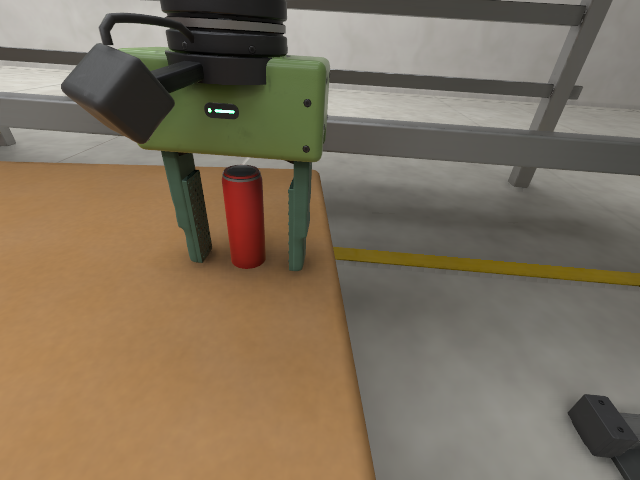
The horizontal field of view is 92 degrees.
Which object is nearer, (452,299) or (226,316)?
(226,316)

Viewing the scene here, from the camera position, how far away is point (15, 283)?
218mm

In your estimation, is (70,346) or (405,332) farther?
(405,332)

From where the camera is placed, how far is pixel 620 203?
1351 millimetres

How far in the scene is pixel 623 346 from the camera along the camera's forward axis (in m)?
0.684

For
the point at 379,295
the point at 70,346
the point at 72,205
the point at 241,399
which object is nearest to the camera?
the point at 241,399

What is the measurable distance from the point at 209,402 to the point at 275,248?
0.138m

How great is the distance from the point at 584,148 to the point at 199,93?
0.555 meters

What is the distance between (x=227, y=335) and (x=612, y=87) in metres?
5.376

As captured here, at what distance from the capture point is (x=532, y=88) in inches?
48.61

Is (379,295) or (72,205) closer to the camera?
(72,205)

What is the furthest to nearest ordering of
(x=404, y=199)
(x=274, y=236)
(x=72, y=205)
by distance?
(x=404, y=199) → (x=72, y=205) → (x=274, y=236)

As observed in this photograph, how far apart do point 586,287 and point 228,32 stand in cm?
107.2

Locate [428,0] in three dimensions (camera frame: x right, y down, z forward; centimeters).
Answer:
(39.1, -86.2, 111.5)

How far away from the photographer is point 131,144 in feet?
5.464

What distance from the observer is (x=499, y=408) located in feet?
1.807

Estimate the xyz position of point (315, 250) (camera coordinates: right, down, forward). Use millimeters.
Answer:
(-4, 9, 272)

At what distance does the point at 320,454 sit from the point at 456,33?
14.754ft

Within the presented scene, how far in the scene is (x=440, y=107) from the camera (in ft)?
10.471

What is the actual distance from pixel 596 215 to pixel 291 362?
155.1 centimetres

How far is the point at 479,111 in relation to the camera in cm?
311.6

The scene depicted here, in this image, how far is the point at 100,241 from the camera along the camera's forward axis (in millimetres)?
266

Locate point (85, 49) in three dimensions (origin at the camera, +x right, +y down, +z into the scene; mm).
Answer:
(-2978, -2419, 3933)
